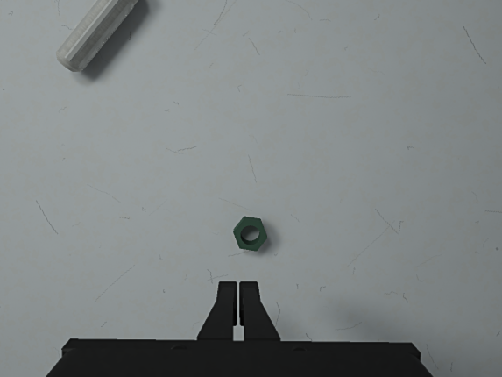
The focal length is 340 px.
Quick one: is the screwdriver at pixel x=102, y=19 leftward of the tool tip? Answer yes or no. yes
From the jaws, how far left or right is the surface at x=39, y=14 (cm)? Approximately 13.2 cm to the left.
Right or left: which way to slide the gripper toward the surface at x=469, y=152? Right!
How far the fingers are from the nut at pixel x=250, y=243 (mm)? About 60 mm from the nut at pixel x=250, y=243.
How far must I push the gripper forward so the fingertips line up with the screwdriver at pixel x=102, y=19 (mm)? 51 mm.
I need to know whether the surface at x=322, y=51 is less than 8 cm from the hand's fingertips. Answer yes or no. no
